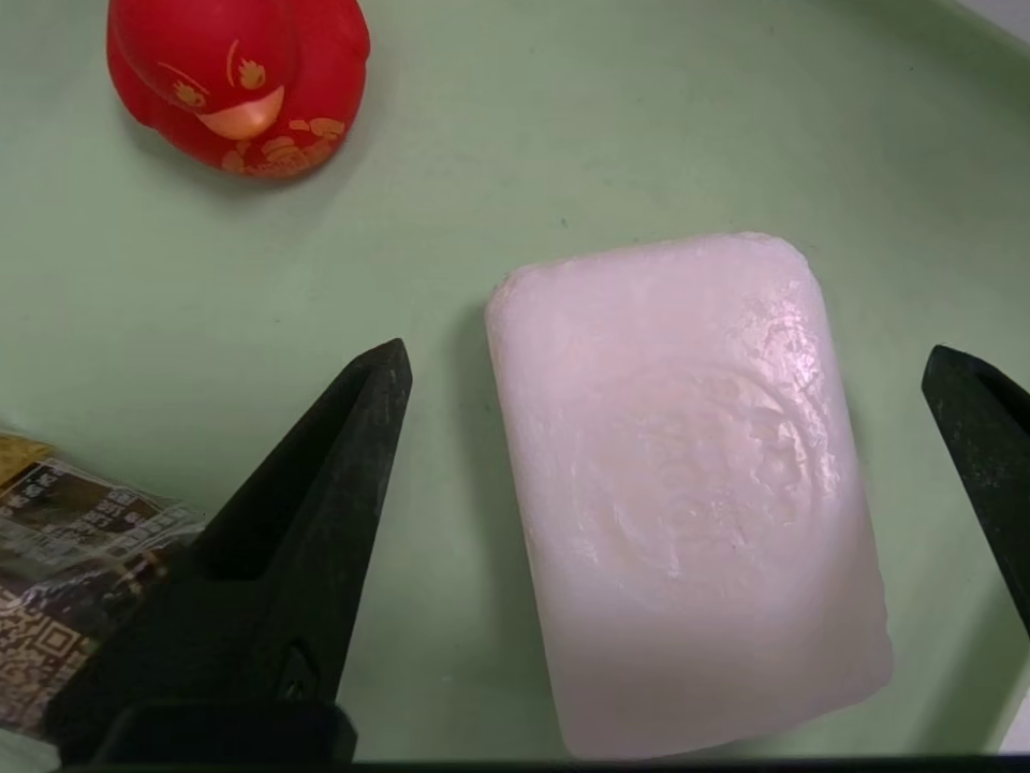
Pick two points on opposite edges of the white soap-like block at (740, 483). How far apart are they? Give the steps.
Physical size ~ 5.7 cm
Opposite edges: (524, 523), (857, 462)
Size in the image = sqrt((857 - 524)**2 + (523 - 462)**2) = 339 px
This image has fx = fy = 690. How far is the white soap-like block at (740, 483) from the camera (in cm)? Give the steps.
Depth = focal length * physical size / size in the image = 690 * 5.7 / 339 = 11.6 cm
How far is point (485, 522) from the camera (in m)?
0.138
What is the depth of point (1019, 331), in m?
0.147
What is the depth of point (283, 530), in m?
0.081
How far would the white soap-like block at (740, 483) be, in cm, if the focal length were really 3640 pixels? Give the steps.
Depth = focal length * physical size / size in the image = 3640 * 5.7 / 339 = 61.2 cm
